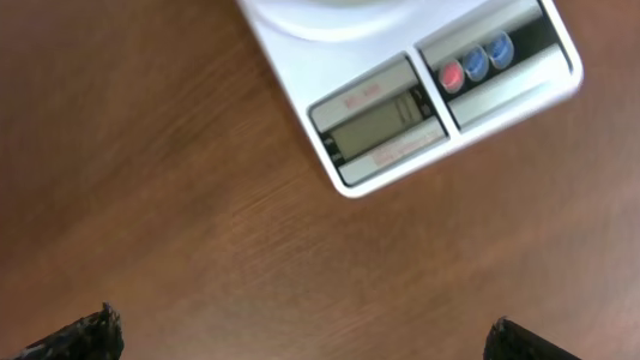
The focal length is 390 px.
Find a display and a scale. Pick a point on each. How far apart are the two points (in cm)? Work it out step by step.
Display: pixel (396, 115), depth ≈ 23.1 cm
Scale: pixel (417, 65), depth ≈ 22.6 cm
Offset in the image plane ≈ 3.0 cm
Depth offset = 23.1 - 22.6 = 0.5 cm
Distance = sqrt(offset in the image plane^2 + depth offset^2) = sqrt(3.0^2 + 0.5^2) = 3.0 cm
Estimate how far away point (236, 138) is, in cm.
27.4
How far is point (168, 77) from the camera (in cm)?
28.6
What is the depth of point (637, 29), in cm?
21.8
